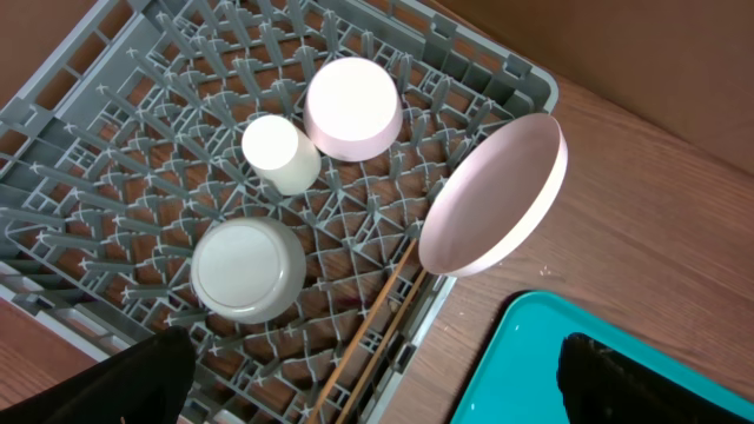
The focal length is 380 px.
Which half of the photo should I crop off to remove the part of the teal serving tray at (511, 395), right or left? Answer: right
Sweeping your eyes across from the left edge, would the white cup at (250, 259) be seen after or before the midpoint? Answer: before
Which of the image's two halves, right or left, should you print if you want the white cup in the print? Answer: left
